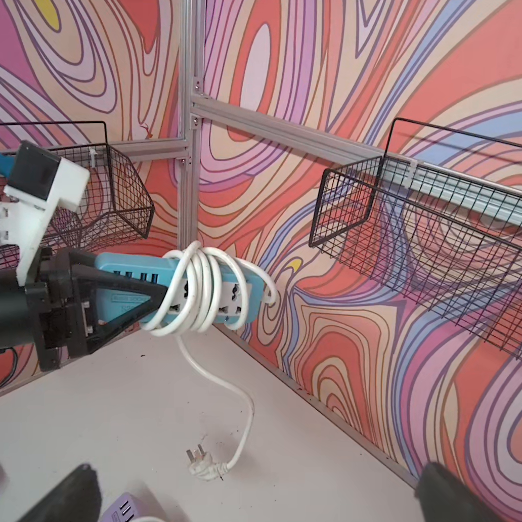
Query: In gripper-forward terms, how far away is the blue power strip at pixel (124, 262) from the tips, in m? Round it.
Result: Approximately 0.21 m
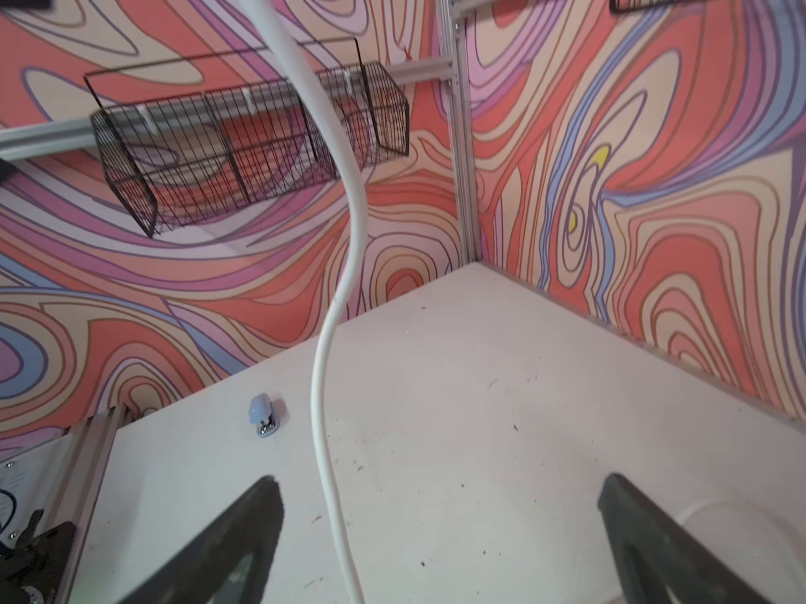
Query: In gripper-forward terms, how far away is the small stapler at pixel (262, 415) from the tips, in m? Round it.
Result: Approximately 0.28 m
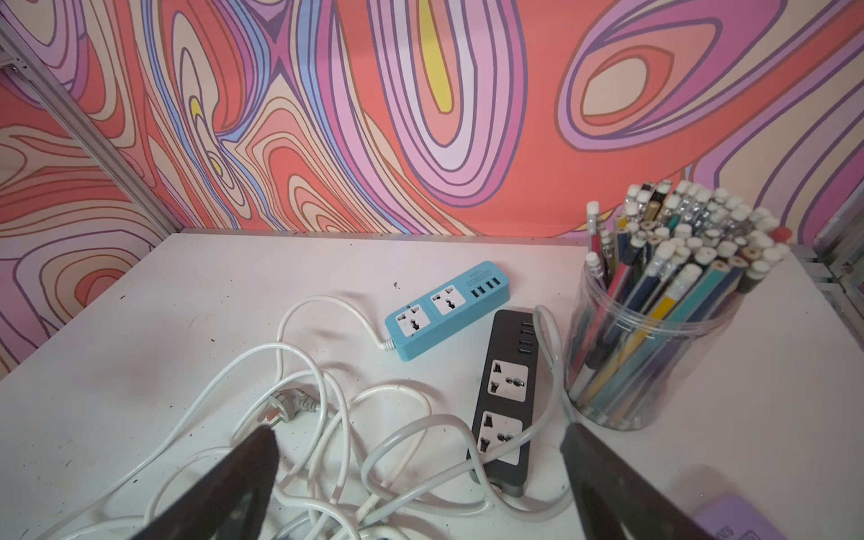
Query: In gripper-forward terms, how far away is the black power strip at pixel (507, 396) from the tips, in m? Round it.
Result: Approximately 0.14 m
